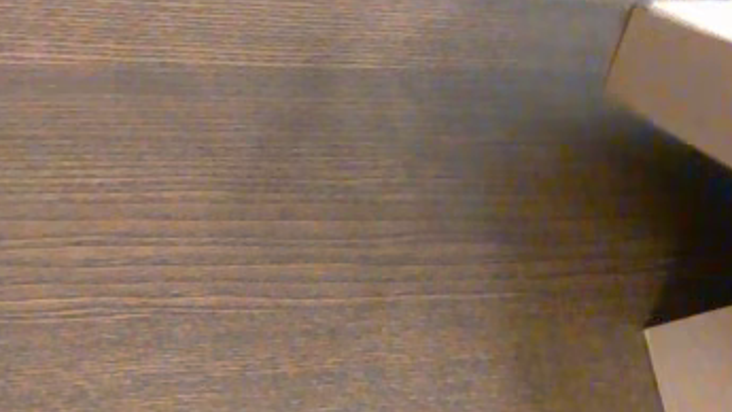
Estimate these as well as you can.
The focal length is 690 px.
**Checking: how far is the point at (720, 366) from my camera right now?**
0.27 meters.

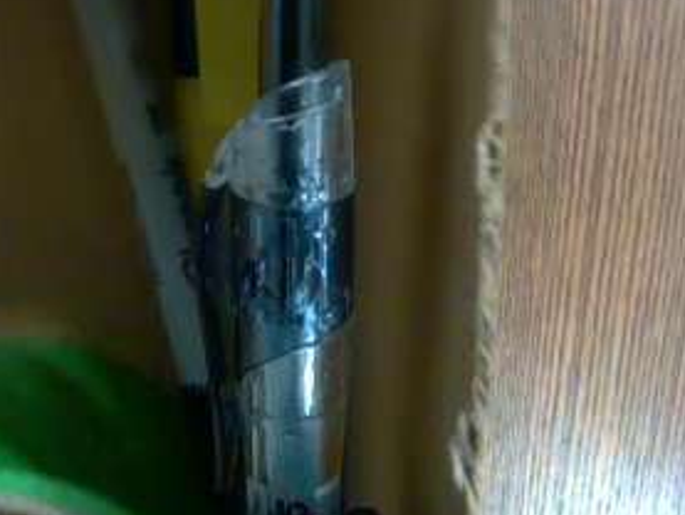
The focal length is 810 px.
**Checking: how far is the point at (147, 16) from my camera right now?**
0.15 meters.

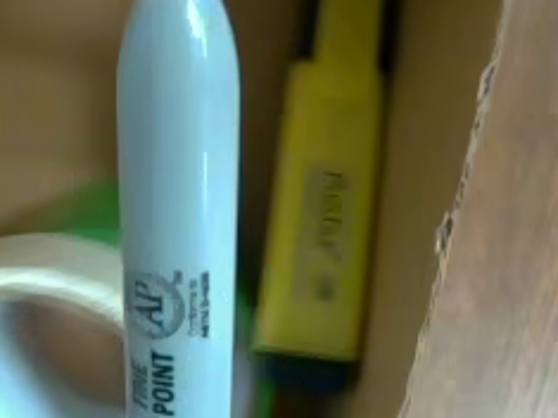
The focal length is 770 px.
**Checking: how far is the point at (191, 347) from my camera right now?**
0.08 meters.

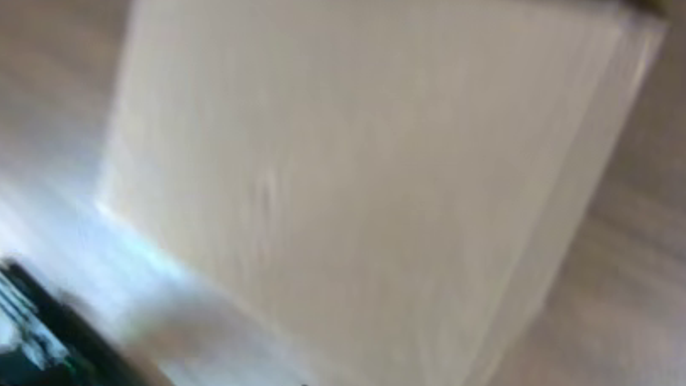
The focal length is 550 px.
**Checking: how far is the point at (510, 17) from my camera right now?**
0.17 meters.

